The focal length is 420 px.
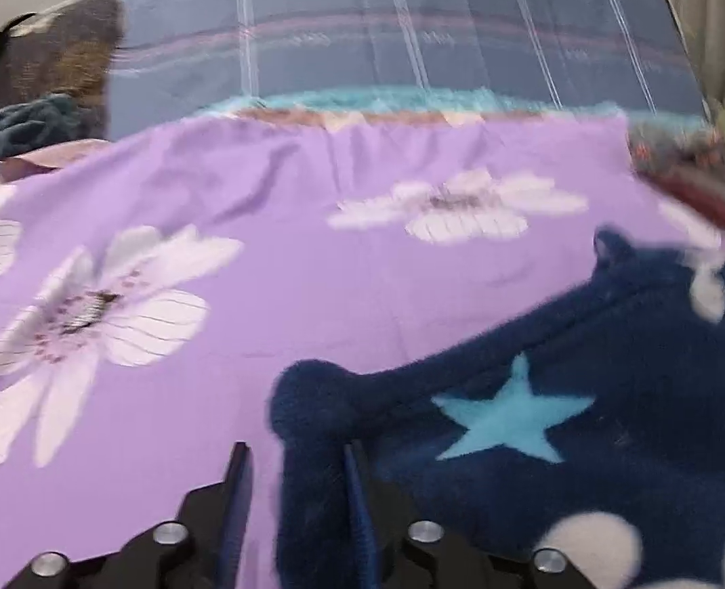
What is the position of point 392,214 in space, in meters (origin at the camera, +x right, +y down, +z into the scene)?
(0.026, -0.068, 0.350)

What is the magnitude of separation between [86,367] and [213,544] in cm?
19.4

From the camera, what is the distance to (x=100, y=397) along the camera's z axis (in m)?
0.186

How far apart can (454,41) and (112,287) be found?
778 millimetres

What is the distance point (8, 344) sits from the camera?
0.751 feet

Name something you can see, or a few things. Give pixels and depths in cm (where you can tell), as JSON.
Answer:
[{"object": "dark blue fleece garment", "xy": [610, 451]}, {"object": "purple flowered bedspread", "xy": [183, 235], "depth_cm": 34.7}]

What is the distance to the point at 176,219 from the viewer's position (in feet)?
1.236

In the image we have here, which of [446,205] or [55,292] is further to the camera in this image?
[446,205]

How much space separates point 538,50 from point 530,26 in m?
0.067

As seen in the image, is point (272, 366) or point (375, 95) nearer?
point (272, 366)

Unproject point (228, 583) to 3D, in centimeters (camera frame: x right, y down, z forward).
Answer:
(-2.4, 5.4, 6.2)

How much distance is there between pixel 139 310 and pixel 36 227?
0.250 meters

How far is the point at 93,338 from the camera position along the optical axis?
0.232m

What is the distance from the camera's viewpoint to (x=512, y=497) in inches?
4.39

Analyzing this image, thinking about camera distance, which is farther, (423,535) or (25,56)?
(25,56)

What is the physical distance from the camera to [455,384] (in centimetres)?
14.4

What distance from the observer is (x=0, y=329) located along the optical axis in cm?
24.5

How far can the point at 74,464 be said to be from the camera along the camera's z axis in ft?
0.509
